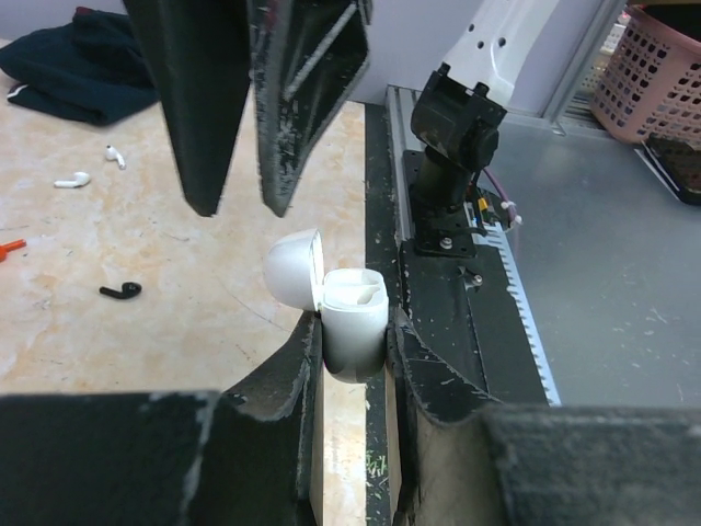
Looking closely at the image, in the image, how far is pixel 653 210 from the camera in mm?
618

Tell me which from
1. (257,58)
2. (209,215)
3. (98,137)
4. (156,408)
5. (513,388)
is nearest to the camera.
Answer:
(156,408)

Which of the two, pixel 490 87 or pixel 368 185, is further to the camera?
pixel 368 185

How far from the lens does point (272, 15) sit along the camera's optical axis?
0.385ft

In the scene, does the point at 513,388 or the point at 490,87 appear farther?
the point at 490,87

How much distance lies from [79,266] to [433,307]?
1.060ft

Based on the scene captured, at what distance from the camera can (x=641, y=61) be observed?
0.691 meters

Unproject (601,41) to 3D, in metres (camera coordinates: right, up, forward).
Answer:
(0.391, 0.354, 0.672)

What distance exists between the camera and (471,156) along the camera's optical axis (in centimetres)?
43.5

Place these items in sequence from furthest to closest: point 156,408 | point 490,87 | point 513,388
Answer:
point 490,87, point 513,388, point 156,408

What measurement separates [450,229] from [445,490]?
1.478 ft

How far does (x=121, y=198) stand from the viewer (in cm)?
43.9

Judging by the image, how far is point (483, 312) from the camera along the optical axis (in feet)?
1.369

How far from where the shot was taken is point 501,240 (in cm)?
50.3

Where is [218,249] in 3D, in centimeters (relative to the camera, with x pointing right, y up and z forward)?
(-13.4, 1.4, 41.7)

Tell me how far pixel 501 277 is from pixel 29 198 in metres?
0.485

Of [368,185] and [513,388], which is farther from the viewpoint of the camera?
[368,185]

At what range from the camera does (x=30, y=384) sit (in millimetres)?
298

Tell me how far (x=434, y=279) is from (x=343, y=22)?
31.9cm

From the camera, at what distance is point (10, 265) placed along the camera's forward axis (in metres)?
0.361

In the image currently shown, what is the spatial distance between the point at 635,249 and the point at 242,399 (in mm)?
601

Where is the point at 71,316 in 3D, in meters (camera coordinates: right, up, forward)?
(-0.228, -0.042, 0.339)

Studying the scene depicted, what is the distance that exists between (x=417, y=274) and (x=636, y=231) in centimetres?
34.6
